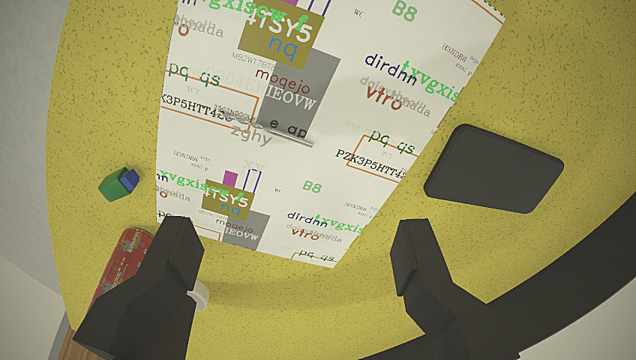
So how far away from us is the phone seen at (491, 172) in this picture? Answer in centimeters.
22.2 centimeters.

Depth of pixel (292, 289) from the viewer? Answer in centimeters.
34.9 centimeters.

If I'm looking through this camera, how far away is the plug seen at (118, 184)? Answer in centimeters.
21.1 centimeters.

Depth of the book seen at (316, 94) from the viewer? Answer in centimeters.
15.2 centimeters.

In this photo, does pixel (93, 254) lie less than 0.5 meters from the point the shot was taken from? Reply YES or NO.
YES.

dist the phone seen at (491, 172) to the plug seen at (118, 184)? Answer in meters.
0.326 meters.

